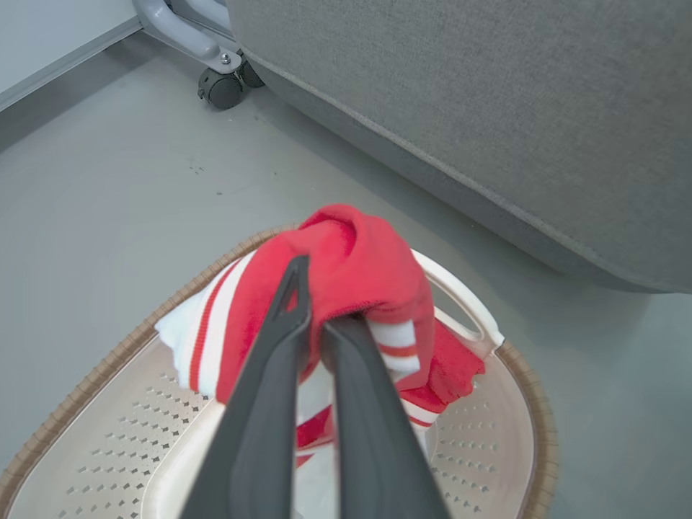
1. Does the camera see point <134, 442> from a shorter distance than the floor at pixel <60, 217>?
Yes.
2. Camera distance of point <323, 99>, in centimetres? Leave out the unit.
37.4
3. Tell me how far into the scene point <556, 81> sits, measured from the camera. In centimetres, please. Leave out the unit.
22.7
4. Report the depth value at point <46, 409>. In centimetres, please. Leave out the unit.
31.8
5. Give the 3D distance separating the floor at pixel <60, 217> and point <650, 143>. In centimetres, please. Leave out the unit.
58.5
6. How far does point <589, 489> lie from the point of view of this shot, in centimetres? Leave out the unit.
33.0
